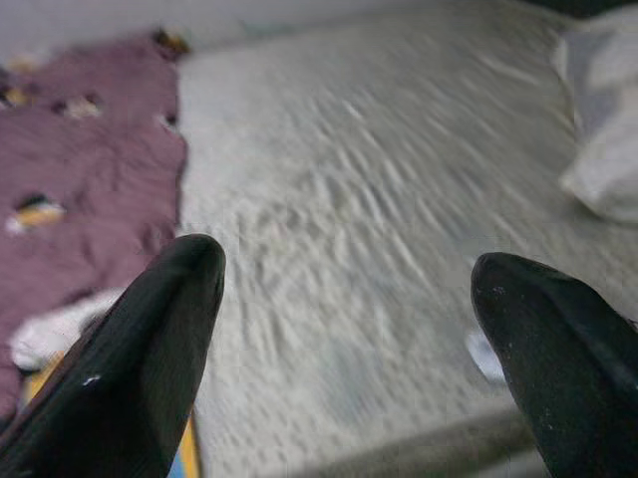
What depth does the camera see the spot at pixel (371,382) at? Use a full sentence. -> Measured from the camera, the spot at pixel (371,382) is 429 millimetres away.
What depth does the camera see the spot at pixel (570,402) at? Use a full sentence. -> Measured from the camera, the spot at pixel (570,402) is 66 millimetres away.
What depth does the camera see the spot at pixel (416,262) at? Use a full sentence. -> Measured from the camera, the spot at pixel (416,262) is 542 millimetres away.
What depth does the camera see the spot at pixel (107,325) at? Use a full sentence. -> Measured from the camera, the spot at pixel (107,325) is 64 millimetres away.
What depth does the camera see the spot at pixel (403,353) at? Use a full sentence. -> Measured from the camera, the spot at pixel (403,353) is 448 millimetres away.
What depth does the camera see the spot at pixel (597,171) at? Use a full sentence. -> Measured from the camera, the spot at pixel (597,171) is 511 millimetres away.
